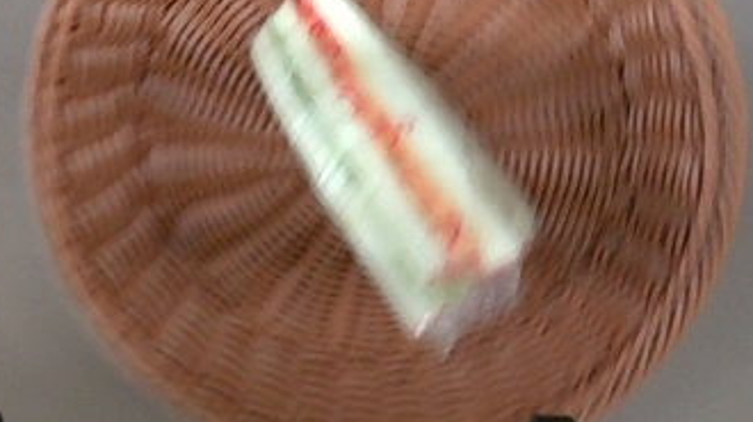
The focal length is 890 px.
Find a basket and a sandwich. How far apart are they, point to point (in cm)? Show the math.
Basket: at (154, 272), depth ≈ 41.7 cm
Sandwich: at (391, 158), depth ≈ 31.4 cm
Gap across the image ≈ 11.9 cm
Depth gap = 41.7 - 31.4 = 10.3 cm
Total distance = sqrt(gap across the image^2 + depth gap^2) = sqrt(11.9^2 + 10.3^2) = 15.7 cm
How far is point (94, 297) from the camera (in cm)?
39.3
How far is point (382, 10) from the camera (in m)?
0.382
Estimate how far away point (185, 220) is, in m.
0.421
